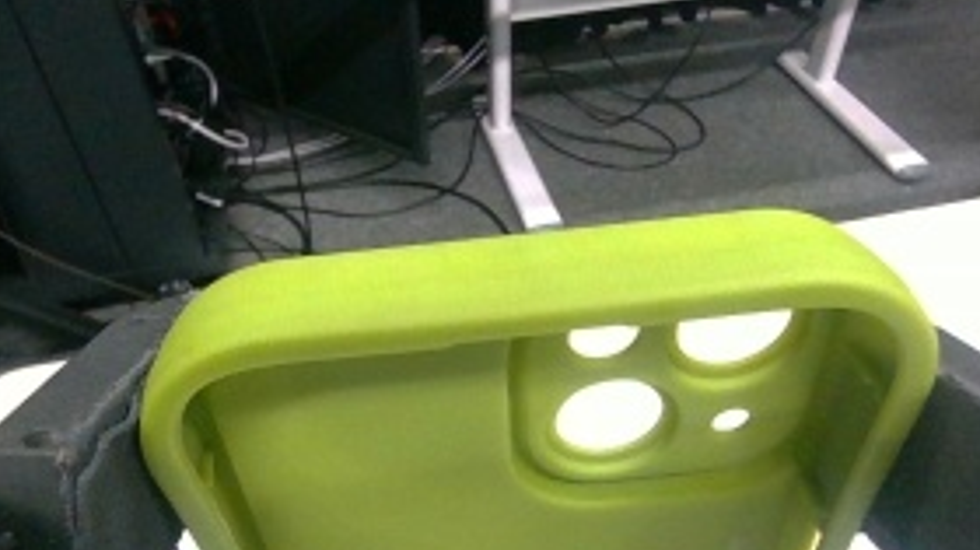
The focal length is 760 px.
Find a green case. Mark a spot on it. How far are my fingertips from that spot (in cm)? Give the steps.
Where the fingertips would meet: pixel (512, 341), depth ≈ 11.4 cm
Green case: pixel (488, 544), depth ≈ 9.2 cm
Ahead = object depth − fingertip depth = 9.2 − 11.4 = -2.2 cm
Right of the fingertips ≈ -0.5 cm
Down from the fingertips ≈ 2.3 cm
Straight-line distance = √(ahead² + right² + down²) = √((-2.2)² + (-0.5)² + 2.3²) = 3.2 cm
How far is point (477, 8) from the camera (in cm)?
186.7
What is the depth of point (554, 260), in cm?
7.0
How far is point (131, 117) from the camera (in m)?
1.10
